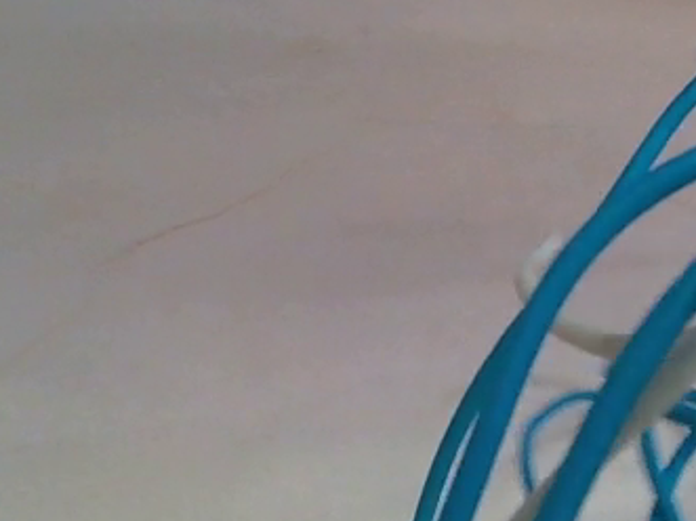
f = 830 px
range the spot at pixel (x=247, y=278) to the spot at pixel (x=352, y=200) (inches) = 1.0
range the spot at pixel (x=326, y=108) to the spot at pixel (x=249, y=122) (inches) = 0.6
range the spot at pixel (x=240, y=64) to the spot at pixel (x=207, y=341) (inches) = 2.0
